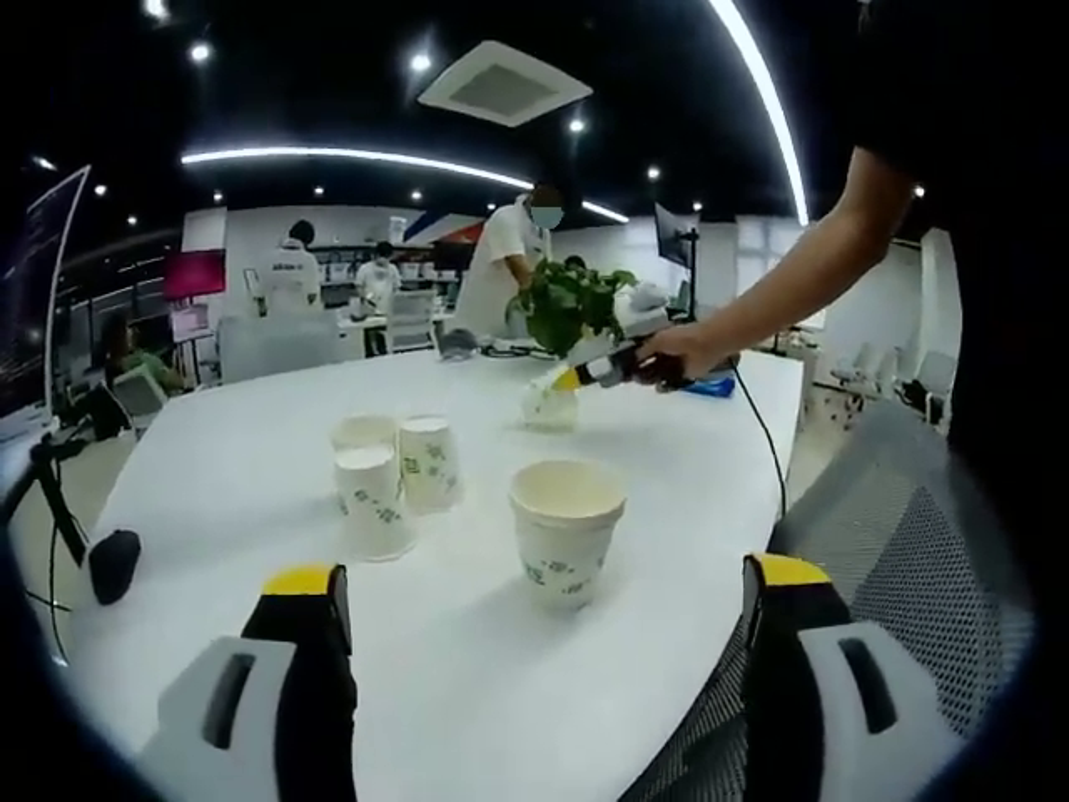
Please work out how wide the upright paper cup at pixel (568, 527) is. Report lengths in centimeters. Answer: Around 5.8 cm
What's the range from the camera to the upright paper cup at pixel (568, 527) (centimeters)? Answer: Around 18.7 cm
